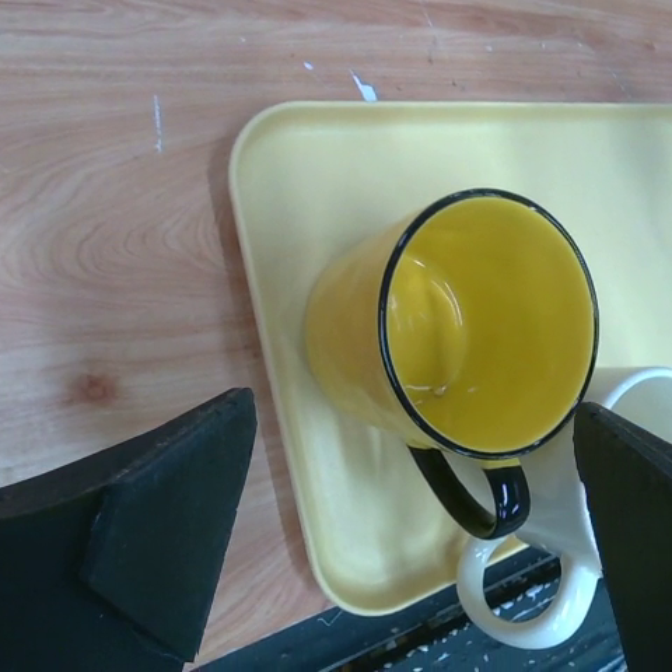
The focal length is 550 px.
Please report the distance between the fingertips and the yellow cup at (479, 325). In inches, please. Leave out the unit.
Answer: 4.1
